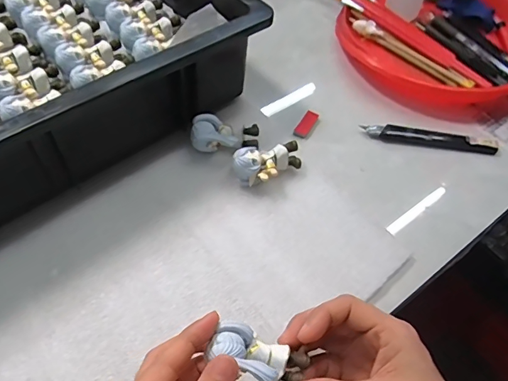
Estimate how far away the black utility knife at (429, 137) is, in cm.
44.0
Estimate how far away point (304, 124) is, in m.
0.439
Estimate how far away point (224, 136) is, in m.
0.389
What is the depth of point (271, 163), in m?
0.374
